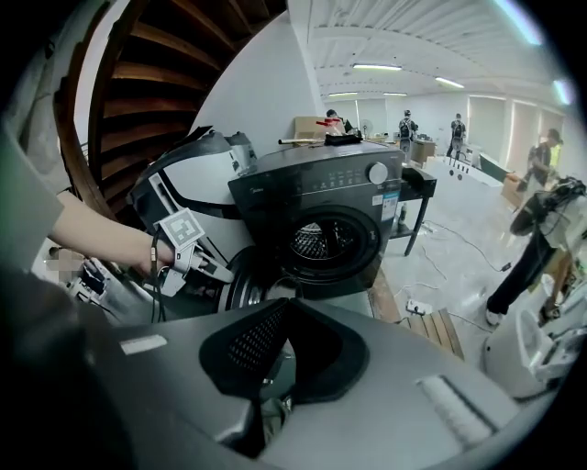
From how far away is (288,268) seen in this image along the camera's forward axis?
0.683 meters

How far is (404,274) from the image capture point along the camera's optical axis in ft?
3.503

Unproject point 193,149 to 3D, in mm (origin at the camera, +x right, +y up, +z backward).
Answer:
(-464, 384, -512)

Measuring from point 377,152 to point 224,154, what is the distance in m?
0.710

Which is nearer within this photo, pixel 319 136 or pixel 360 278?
pixel 360 278

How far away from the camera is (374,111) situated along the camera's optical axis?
4.287 metres

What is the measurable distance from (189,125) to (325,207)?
6.758 ft

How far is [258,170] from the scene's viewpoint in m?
0.438

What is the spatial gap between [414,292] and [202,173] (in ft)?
5.674

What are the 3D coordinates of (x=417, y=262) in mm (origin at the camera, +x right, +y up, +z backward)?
(1269, -323, -1097)

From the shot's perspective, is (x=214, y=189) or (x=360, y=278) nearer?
(x=214, y=189)

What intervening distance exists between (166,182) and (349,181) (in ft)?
2.582

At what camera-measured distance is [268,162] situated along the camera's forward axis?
520 mm

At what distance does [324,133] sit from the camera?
37.07 inches

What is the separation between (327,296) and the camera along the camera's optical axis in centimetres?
86.2

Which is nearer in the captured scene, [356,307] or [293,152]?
[293,152]

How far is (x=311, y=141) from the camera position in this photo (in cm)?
107.8

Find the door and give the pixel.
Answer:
[240,280]
